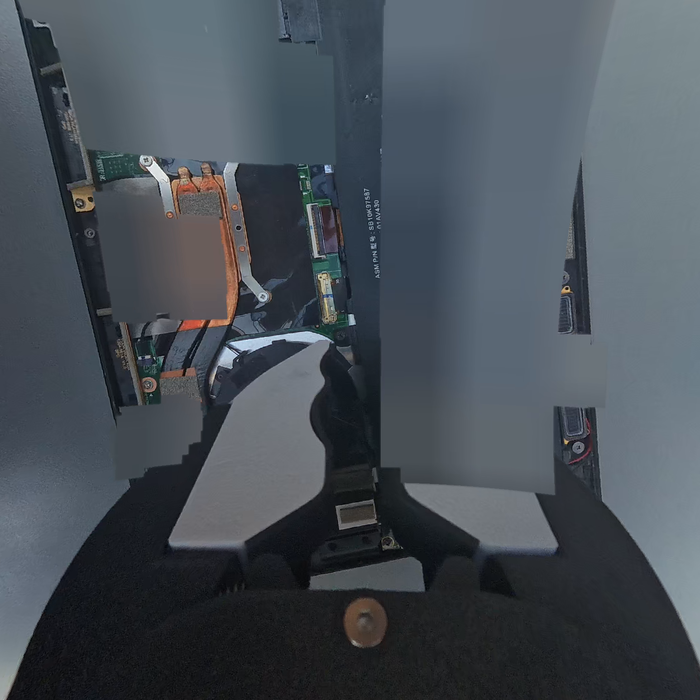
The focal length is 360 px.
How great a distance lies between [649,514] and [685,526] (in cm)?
2.3

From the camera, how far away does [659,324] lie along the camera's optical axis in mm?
174

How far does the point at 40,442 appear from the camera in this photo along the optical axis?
0.17 meters

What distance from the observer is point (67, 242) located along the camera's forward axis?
0.16 m

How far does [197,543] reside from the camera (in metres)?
0.06

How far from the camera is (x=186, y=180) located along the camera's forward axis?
15.1cm

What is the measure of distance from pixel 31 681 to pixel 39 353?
0.514ft

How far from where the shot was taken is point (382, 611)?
4.9 centimetres

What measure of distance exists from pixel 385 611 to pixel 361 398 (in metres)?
0.11

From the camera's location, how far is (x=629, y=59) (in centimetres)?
16.4

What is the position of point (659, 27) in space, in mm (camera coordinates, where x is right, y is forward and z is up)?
(138, 164, 143)

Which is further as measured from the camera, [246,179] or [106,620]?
[246,179]

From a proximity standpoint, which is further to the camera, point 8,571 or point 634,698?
point 8,571

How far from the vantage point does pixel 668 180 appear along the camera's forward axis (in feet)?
0.55

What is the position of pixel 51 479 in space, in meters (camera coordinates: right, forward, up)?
(-0.134, 0.169, -0.060)

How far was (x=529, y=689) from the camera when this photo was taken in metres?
0.04

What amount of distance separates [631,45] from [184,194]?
0.20 meters

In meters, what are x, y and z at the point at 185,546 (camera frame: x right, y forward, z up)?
(-0.028, 0.062, -0.034)

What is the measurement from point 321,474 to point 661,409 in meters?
0.19

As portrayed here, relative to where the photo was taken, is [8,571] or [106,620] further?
[8,571]

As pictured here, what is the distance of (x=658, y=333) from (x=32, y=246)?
0.946 feet
